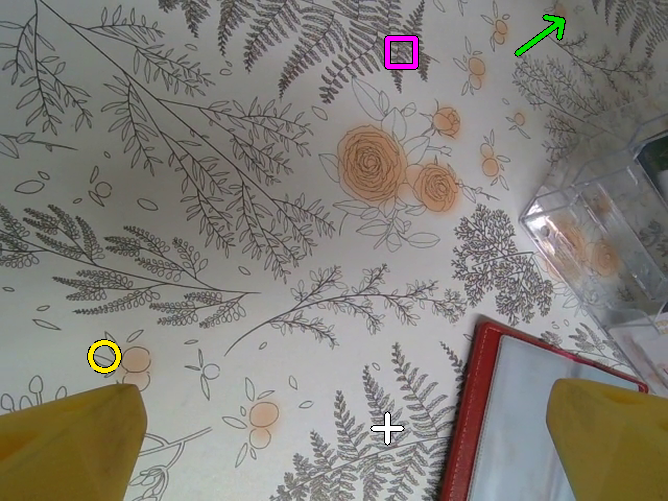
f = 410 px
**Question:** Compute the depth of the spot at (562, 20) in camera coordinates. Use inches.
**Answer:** 10.9 inches

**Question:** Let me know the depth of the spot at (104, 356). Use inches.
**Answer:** 6.1 inches

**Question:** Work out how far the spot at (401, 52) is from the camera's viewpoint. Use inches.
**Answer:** 8.7 inches

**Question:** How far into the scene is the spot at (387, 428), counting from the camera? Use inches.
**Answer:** 7.9 inches

